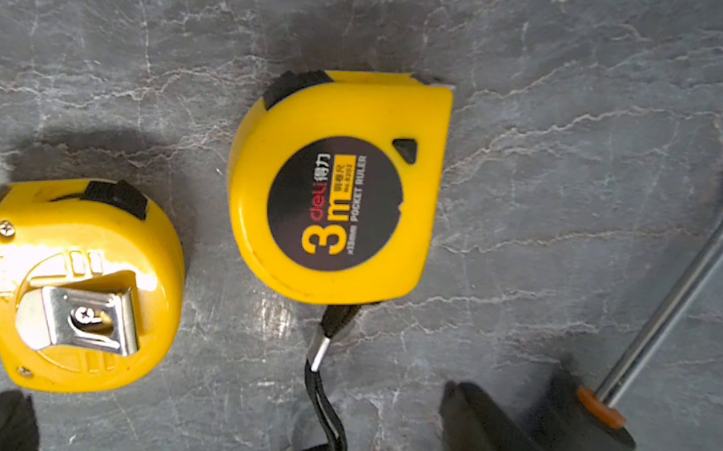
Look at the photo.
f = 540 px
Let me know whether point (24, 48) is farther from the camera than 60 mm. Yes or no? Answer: yes
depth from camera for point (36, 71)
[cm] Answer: Close to 13.4 cm.
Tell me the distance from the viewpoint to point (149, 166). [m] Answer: Somewhere near 0.153 m.
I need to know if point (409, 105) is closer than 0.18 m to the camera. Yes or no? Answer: yes
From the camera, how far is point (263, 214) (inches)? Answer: Its depth is about 5.4 in.
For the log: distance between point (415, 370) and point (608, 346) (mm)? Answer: Straight line: 65 mm.
